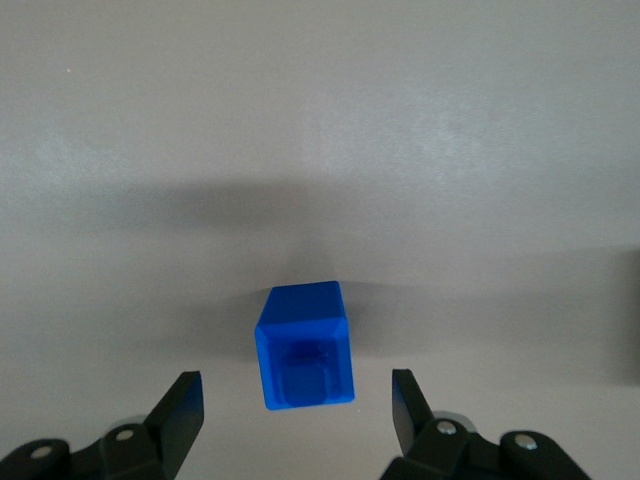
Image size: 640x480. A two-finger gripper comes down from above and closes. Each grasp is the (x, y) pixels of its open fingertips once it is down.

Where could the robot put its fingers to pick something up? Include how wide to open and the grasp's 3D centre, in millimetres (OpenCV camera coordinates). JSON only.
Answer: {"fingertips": [[248, 347], [369, 335]], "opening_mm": 68, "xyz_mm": [-9, 56, 213]}

